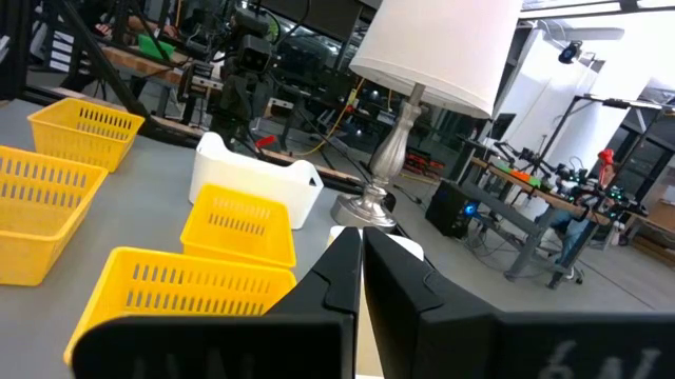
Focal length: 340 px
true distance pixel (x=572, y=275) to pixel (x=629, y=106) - 5.6 feet
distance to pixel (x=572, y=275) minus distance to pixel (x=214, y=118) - 9.1 feet
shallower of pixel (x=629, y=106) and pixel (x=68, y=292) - pixel (x=68, y=292)
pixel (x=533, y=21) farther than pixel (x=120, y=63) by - 9.1 feet
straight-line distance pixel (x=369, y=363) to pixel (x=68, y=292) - 0.9 feet
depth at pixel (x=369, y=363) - 1.0 feet
